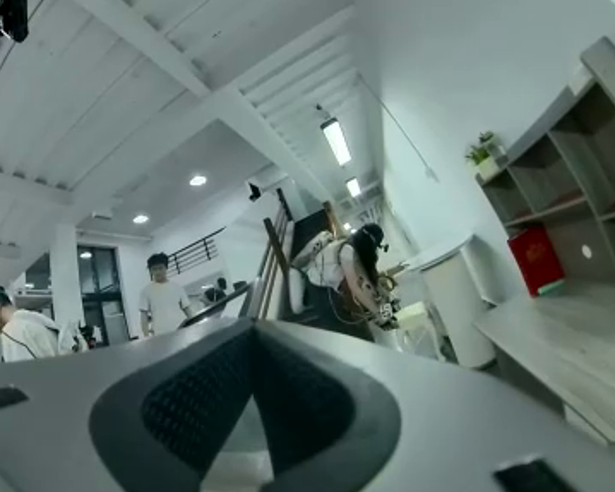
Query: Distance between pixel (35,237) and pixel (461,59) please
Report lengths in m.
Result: 4.51
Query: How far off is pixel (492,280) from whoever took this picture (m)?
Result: 1.99
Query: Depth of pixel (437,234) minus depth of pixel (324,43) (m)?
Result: 1.27
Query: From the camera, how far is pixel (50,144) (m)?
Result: 1.46
